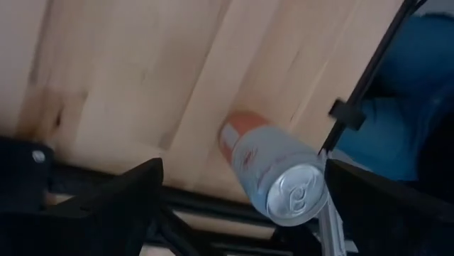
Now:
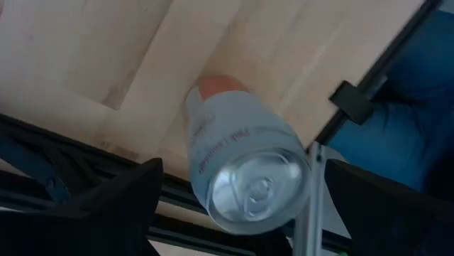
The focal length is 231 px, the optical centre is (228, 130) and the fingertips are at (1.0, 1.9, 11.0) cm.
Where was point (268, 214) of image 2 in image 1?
[304, 209]
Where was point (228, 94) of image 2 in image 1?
[257, 130]
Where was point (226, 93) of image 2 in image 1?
[256, 130]
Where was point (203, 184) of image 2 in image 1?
[262, 197]
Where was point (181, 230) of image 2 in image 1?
[237, 242]
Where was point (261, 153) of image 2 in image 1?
[296, 168]
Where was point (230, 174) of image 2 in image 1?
[279, 186]
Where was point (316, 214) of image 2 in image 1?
[334, 214]
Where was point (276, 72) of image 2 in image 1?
[285, 100]
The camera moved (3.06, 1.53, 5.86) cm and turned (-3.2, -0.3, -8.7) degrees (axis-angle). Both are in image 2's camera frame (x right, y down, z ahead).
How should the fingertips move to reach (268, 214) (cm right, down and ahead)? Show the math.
Same point in image 1: (304, 209)
Lens distortion: small
Corrected for the turn = (304, 209) rotated by (3.2, 0.3, 8.7) degrees = (292, 205)
Disparity in x = 292 - 268 = 24 px
Pixels from centre = 292 - 228 = 64 px
Depth = (focal length * move right - pixels from centre * move ahead) / disparity = (231 * 3.06 - 64 * 5.86) / 24 = (706.86 - 375.04) / 24 = 331.82 / 24 = 13.8 cm
Right of the camera = (x - centre x) * depth / focal length = (268 - 228) * 13.8 / 231 = 2.4 cm
Down from the camera = (y - centre y) * depth / focal length = (214 - 130) * 13.8 / 231 = 5.0 cm
From the fingertips = (right, down, depth) - fingertips = (2.4, 5.0, 13.8) - (1.0, 1.9, 11.0) = (1.4, 3.1, 2.8) cm
Would the fingertips close on that exact spot? no
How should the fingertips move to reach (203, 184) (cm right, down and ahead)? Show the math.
Same point in image 1: (262, 197)
Lens distortion: small
Corrected for the turn = (262, 197) rotated by (3.2, 0.3, 8.7) degrees = (253, 188)
Disparity in x = 253 - 203 = 50 px
Pixels from centre = 253 - 228 = 25 px
Depth = (focal length * move right - pixels from centre * move ahead) / disparity = (231 * 3.06 - 25 * 5.86) / 50 = (706.86 - 146.5) / 50 = 560.36 / 50 = 11.2 cm
Right of the camera = (x - centre x) * depth / focal length = (203 - 228) * 11.2 / 231 = -1.2 cm
Down from the camera = (y - centre y) * depth / focal length = (184 - 130) * 11.2 / 231 = 2.6 cm
From the fingertips = (right, down, depth) - fingertips = (-1.2, 2.6, 11.2) - (1.0, 1.9, 11.0) = (-2.2, 0.7, 0.2) cm
Would the fingertips close on that exact spot? maybe
